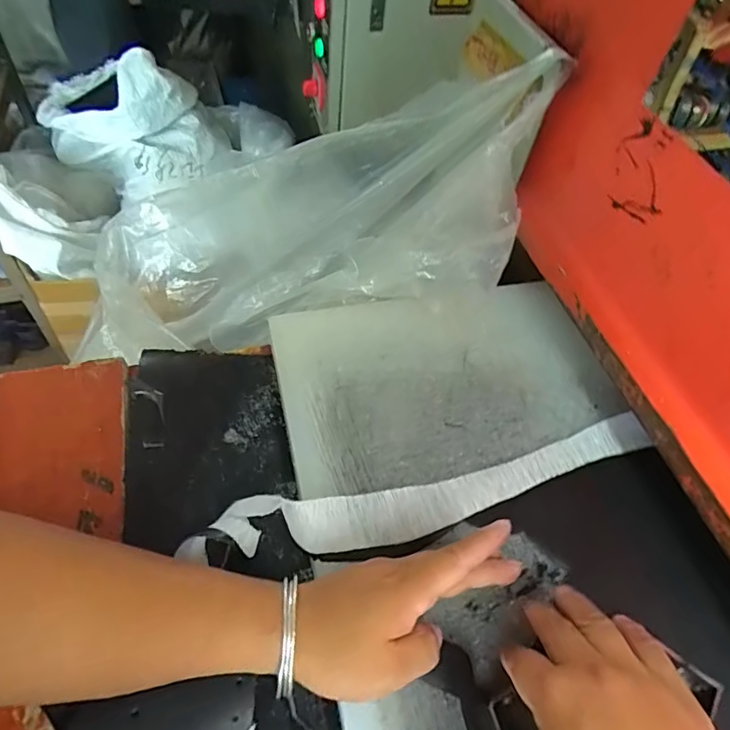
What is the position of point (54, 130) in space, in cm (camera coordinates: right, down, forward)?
(-62.9, -47.5, 101.4)

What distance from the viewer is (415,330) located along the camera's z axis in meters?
0.482

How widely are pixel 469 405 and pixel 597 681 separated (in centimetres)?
23.6

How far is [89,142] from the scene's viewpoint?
101.3cm

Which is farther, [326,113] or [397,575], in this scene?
[326,113]

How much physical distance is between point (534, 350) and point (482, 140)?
201 millimetres

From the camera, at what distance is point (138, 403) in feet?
1.368

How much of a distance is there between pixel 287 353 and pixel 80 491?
7.96 inches

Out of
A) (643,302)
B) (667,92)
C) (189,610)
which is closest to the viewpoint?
(189,610)

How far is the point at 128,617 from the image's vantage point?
0.266m

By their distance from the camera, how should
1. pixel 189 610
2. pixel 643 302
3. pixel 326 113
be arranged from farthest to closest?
pixel 326 113, pixel 643 302, pixel 189 610

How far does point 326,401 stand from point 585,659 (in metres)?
0.261

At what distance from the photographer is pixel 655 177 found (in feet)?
1.228

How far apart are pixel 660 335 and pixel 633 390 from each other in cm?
4.8

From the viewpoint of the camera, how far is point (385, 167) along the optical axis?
0.517 meters

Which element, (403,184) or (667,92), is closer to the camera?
(667,92)

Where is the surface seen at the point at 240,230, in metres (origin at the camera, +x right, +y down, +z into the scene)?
(-0.168, -0.182, 0.676)

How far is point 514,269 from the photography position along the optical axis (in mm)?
533

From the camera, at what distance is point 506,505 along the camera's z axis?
0.394 meters

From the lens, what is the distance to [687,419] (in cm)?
36.7

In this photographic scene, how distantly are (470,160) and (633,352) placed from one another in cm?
21.9

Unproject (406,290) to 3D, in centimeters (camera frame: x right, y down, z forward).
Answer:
(3.7, -6.6, 44.3)
